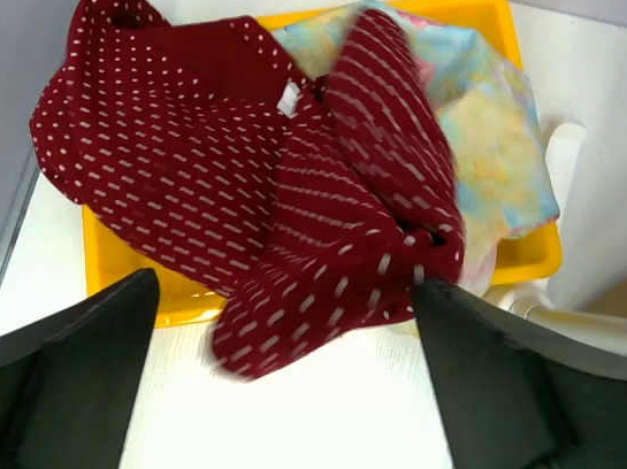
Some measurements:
1. What's the distance to the surface at (x=372, y=335) from the camera position, in cm? Roughly is fine. Spell it out.
forty-one centimetres
2. The surface at (x=543, y=337) is how far from the camera, in cm? Roughly is fine. Spell it out.
nine centimetres
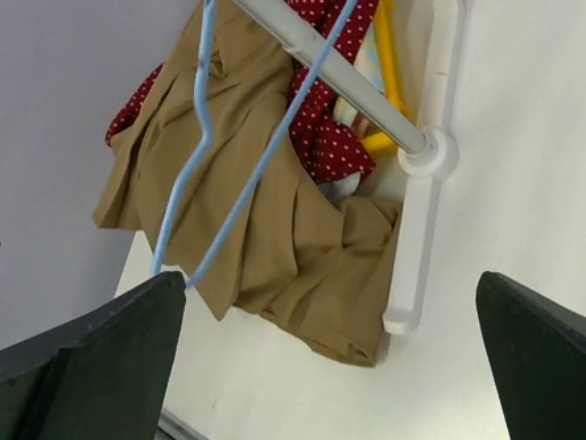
3. What's the distance to the surface at (x=118, y=27) from the camera position, in cm? Roughly is fine. Spell it out.
eighty-one centimetres
4. The surface at (x=417, y=307) is how far from the camera, in cm? Roughly is fine. Spell it out.
fifty centimetres
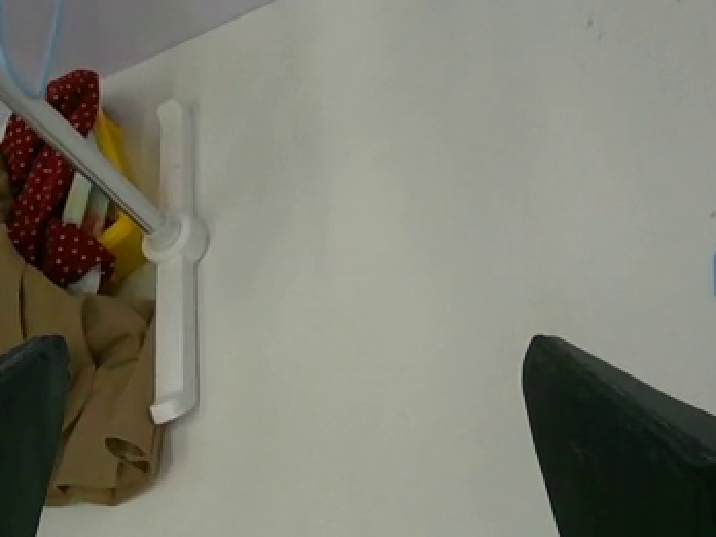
5. What's the distance to the surface at (x=1, y=367) from the camera position, in cm? Roughly is fine. Spell it out.
twelve centimetres
6. The surface at (x=509, y=159) is how far from the camera, in cm? Roughly is fine. Spell it out.
sixty-three centimetres
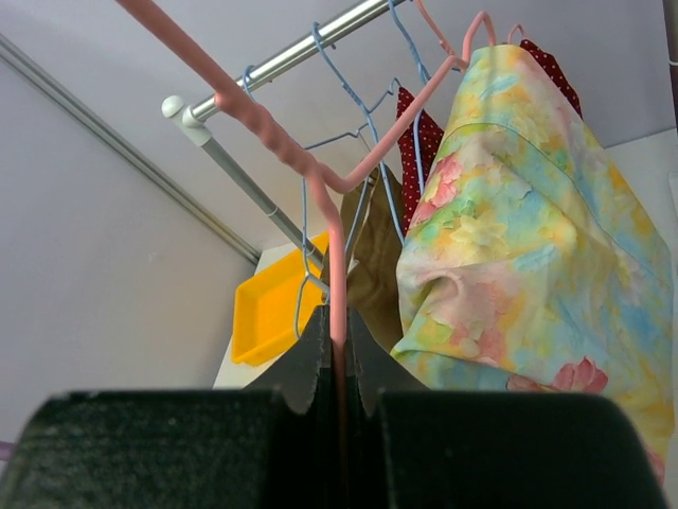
7. What's the distance to the surface at (x=381, y=264) from the camera position, in cm? Roughly is fine. Spell it out.
fifty-seven centimetres
8. The surface at (x=164, y=192) is how far from the camera, in cm? Roughly is fine. Spell it out.
one hundred eight centimetres
